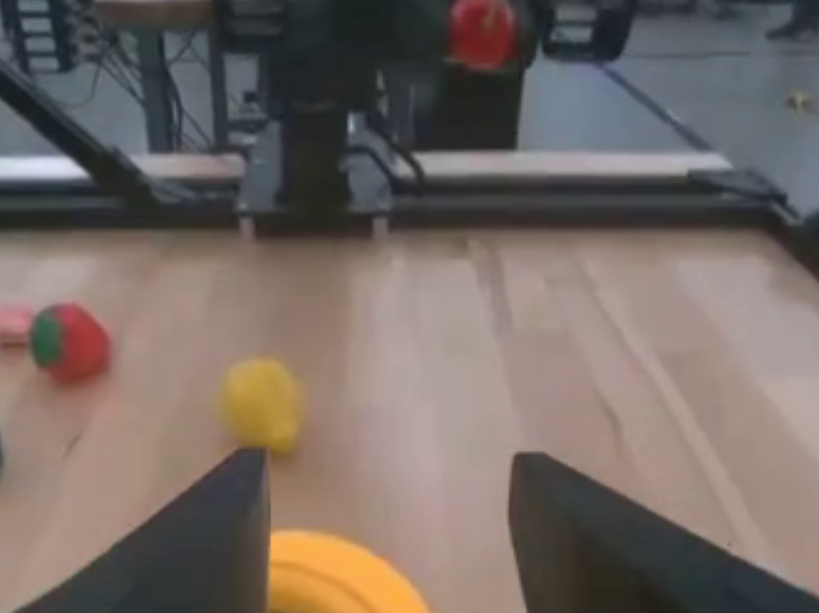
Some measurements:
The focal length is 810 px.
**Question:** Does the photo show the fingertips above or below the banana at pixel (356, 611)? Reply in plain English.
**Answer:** In the photo, the fingertips are above the banana at pixel (356, 611).

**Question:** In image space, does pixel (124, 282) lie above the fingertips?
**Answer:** Yes.

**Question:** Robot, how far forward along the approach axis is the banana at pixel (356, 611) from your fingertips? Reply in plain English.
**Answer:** The gripper's remaining advance to be level with the banana at pixel (356, 611) is 0.153m.

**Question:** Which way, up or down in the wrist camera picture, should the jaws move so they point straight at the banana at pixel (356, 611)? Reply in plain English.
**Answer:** In the gripper's camera frame, the direction toward the banana at pixel (356, 611) is down.

